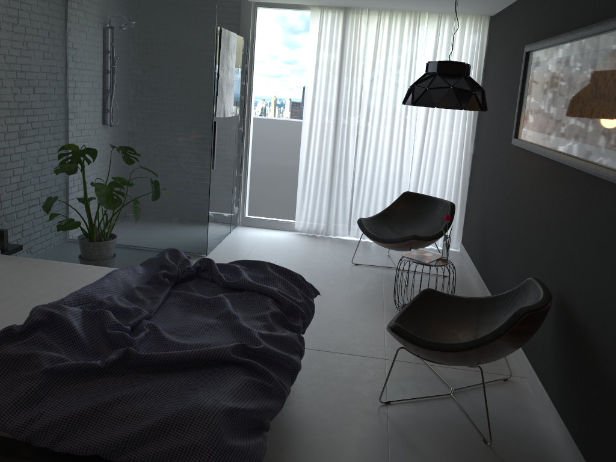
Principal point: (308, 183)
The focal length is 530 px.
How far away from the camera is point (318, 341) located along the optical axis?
11.5 ft

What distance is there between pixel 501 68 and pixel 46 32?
13.0 ft

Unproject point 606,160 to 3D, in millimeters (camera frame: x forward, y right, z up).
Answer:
(2443, 1370, 107)

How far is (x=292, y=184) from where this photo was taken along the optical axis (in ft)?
19.9

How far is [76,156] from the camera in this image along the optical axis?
441cm

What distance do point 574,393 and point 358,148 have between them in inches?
142

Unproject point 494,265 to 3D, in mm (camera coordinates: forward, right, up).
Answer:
(4289, 1508, -662)

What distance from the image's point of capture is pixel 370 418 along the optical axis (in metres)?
2.71

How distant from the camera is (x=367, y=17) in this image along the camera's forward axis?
5550 mm

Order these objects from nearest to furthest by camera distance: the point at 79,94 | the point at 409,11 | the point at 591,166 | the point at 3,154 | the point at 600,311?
the point at 600,311
the point at 591,166
the point at 3,154
the point at 79,94
the point at 409,11

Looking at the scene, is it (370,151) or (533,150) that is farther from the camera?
(370,151)

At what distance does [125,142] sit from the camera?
16.1ft

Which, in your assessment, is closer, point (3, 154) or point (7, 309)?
point (7, 309)

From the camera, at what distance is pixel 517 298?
9.93 feet

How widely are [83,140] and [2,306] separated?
8.43ft

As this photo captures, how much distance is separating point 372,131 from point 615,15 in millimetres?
3326

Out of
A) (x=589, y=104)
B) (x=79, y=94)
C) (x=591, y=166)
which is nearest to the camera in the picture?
(x=591, y=166)

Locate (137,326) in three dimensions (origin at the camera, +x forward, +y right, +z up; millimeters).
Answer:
(2406, -772, -649)

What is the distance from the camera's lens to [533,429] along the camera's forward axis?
273 centimetres

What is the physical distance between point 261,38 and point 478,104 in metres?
2.99

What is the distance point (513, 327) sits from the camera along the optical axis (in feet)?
8.15

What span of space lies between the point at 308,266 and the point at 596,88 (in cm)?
300

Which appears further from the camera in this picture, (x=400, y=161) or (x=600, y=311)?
(x=400, y=161)
